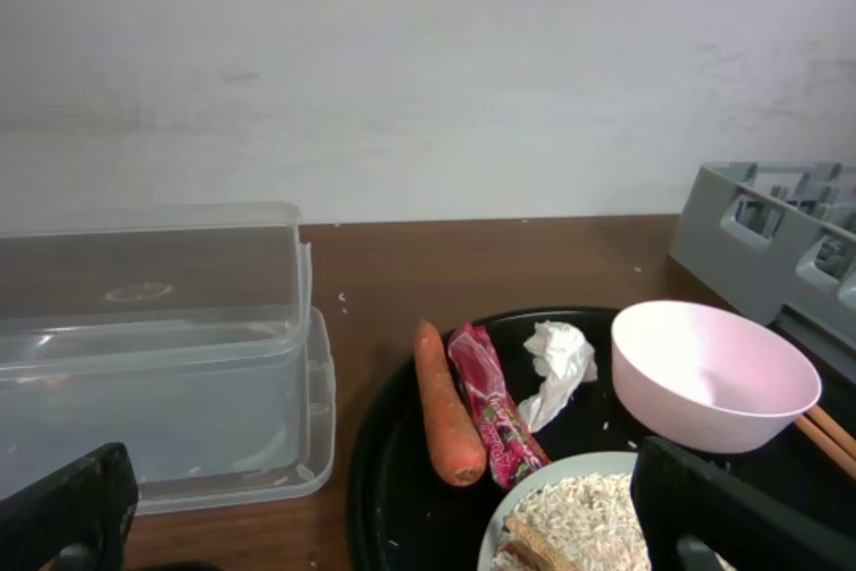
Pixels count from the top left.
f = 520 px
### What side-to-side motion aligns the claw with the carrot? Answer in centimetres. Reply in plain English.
Looks like 3.5 cm to the right.

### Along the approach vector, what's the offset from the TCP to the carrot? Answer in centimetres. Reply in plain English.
About 18.3 cm.

